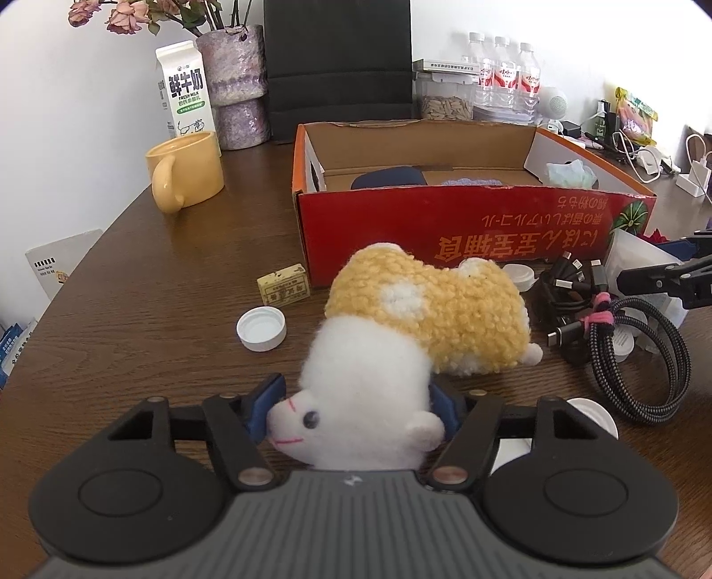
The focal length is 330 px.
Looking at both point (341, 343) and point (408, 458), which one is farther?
point (341, 343)

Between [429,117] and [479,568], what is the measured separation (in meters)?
0.638

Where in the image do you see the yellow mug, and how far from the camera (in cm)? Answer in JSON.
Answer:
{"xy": [187, 174], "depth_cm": 33.8}

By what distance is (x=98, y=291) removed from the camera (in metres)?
0.248

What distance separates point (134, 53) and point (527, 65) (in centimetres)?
86.4

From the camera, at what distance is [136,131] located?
576 millimetres

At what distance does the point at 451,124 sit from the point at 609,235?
0.240m

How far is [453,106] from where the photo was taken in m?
0.523

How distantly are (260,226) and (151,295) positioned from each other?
12.5cm

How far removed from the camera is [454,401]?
4.14 inches

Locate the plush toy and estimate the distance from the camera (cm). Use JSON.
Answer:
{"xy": [401, 321], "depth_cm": 13.5}

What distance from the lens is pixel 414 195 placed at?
0.187 m

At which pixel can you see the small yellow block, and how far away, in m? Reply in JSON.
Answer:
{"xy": [285, 285], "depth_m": 0.210}

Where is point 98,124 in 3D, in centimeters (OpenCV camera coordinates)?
(-61.3, -41.3, 53.8)

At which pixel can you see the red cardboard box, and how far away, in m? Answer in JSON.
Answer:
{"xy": [467, 218], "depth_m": 0.203}

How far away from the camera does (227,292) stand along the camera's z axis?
23.6cm

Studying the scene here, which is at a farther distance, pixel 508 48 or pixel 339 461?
pixel 508 48

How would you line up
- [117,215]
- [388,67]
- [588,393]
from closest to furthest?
[588,393]
[388,67]
[117,215]

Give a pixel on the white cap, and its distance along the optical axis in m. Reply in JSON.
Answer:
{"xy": [261, 328], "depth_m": 0.193}

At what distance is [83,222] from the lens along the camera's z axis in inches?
27.32

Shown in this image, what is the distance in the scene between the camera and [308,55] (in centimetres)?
45.9

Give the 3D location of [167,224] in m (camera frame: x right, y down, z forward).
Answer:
(-0.215, -0.084, 0.335)
